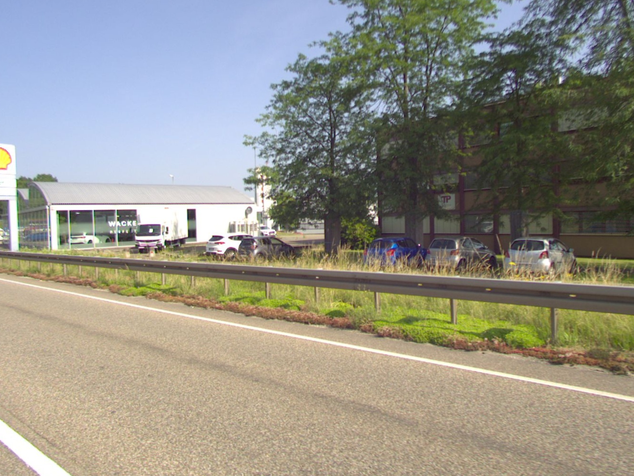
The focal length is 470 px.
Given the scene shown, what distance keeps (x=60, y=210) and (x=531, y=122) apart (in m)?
37.4

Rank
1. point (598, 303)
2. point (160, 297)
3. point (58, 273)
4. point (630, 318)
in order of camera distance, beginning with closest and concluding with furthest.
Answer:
point (598, 303)
point (630, 318)
point (160, 297)
point (58, 273)

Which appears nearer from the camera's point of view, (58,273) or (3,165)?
(58,273)

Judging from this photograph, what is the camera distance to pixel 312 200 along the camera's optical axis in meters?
28.5

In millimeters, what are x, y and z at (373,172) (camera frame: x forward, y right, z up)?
(25398, 3009, 3409)

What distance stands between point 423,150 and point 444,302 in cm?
1841

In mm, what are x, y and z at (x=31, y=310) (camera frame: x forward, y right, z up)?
(9788, -5889, -1451)

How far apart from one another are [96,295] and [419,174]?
16.9 m

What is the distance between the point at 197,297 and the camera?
34.4 feet

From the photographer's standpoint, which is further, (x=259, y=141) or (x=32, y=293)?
(x=259, y=141)

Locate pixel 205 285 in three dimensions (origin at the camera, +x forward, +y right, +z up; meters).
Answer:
(11.73, -2.74, -1.12)

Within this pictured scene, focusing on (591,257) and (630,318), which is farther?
(591,257)

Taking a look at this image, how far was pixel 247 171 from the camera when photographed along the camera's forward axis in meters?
27.5

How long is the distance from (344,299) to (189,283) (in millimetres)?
4144

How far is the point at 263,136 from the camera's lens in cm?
2747

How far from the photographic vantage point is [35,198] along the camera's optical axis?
148 feet

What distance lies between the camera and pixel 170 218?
120 ft

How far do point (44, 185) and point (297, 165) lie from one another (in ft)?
99.8

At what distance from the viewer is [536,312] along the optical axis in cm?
692

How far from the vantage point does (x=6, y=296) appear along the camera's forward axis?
39.8ft

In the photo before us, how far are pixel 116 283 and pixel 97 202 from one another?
33737 mm

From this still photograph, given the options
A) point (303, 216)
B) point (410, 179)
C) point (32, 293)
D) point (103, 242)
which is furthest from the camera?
point (103, 242)

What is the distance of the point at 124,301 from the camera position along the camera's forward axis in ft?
36.0
